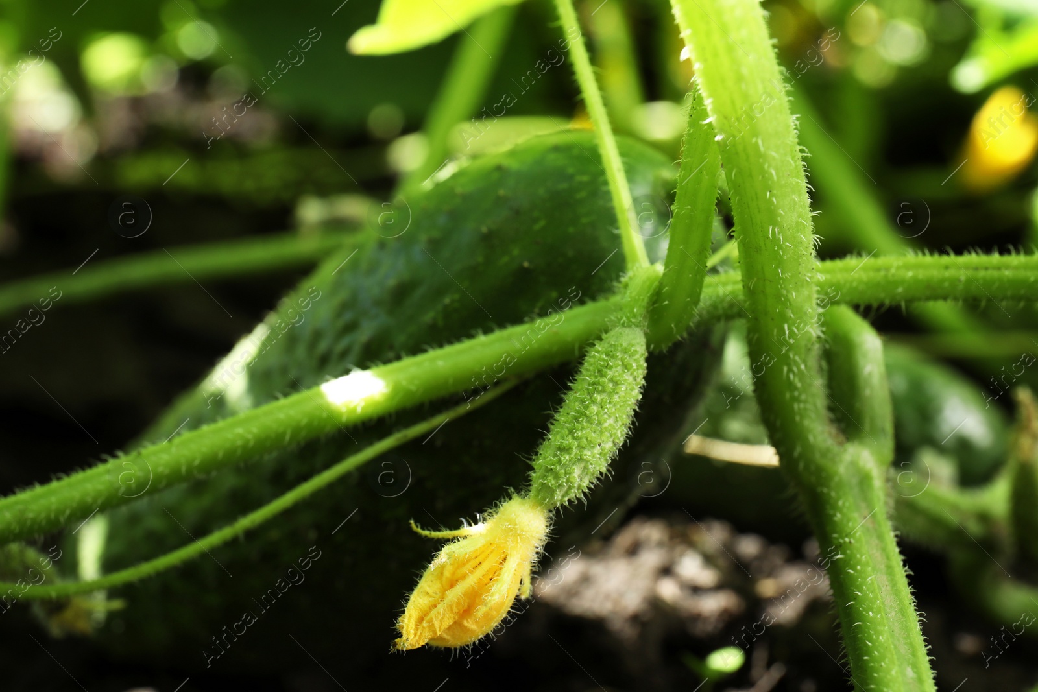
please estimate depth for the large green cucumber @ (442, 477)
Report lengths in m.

0.221 metres, roughly.

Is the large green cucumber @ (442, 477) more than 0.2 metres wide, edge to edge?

no

